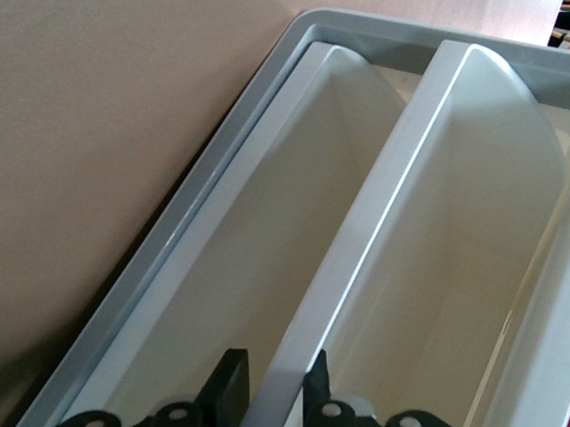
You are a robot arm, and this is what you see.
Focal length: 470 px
Q1. Assess if pixel (297, 116) is at a larger distance from the camera than pixel (299, 262).
A1. nope

Q2. Could you tell me how far apart pixel (46, 286) and pixel (297, 116) really are, in metres? Reply in plain English.
A2. Roughly 0.122m.

Q3. How far do you reckon pixel (8, 11) is from pixel (29, 52), in metres? Reply in plain English.
A3. It's about 0.011m.

Q4. Which is the closer of the two, pixel (291, 90) or pixel (46, 286)? Reply in plain English.
A4. pixel (46, 286)

Q5. quick q: pixel (29, 52) farther from cam than pixel (515, 116)?
A5. nope

Q6. Is pixel (8, 11) less than 0.08m out from the lens?
A6. nope

